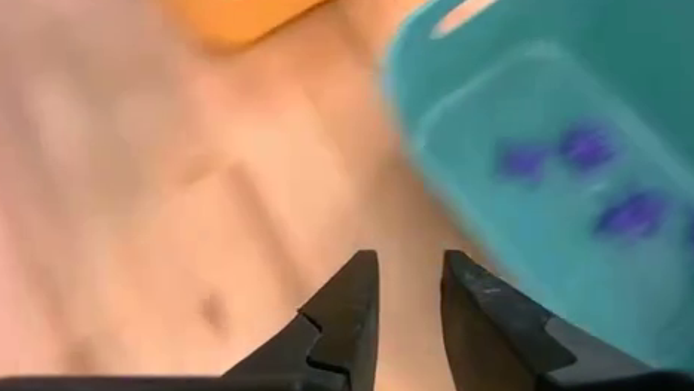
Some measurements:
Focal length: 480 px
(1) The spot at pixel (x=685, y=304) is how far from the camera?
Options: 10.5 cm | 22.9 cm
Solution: 22.9 cm
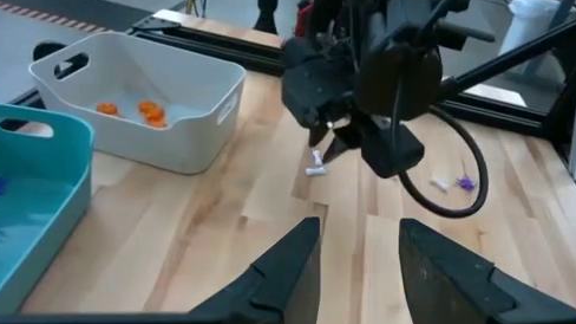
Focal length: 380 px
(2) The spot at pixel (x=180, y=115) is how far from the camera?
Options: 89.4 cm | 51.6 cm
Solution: 51.6 cm
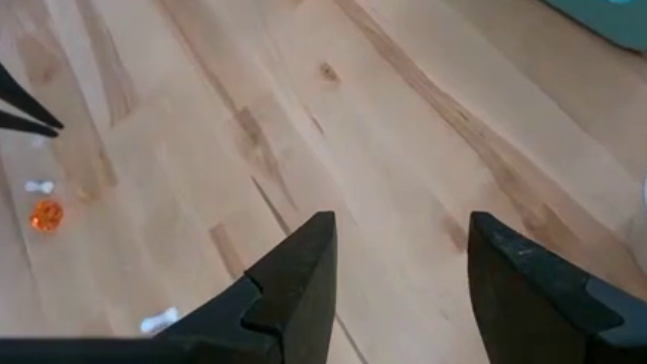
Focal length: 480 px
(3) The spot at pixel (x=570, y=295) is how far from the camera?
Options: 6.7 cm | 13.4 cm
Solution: 6.7 cm
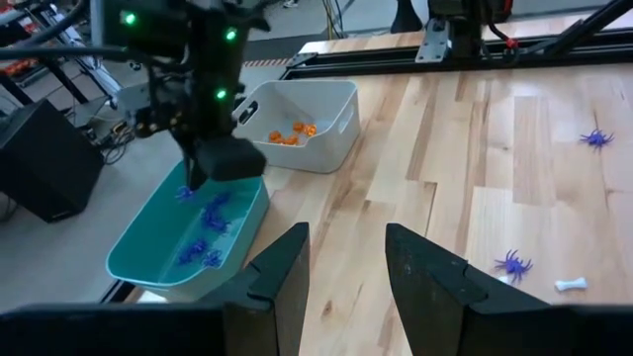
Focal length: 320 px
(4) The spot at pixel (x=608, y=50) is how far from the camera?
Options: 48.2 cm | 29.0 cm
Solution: 48.2 cm
